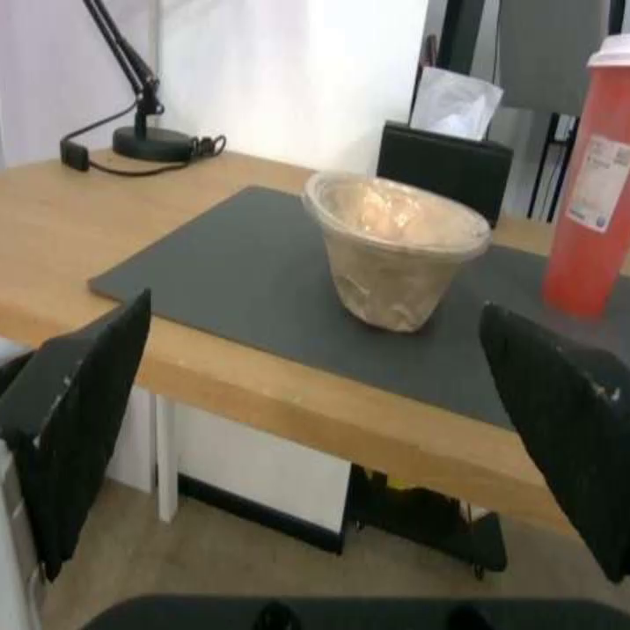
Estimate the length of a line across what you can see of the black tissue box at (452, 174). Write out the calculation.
Actual size ≈ 19.5 cm
Edge pixels: (379, 157), (505, 187)
Apparent size = sqrt((505 - 379)^2 + (187 - 157)^2) = 130 px
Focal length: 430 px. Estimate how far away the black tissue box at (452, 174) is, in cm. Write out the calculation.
Depth = focal length * actual size / apparent size = 430 * 19.5 / 130 = 64.5 cm
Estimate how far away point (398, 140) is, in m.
0.671
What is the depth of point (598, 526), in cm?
8.3
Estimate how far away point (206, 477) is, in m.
1.221
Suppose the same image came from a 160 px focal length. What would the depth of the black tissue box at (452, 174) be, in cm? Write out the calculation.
Depth = focal length * actual size / apparent size = 160 * 19.5 / 130 = 24.0 cm
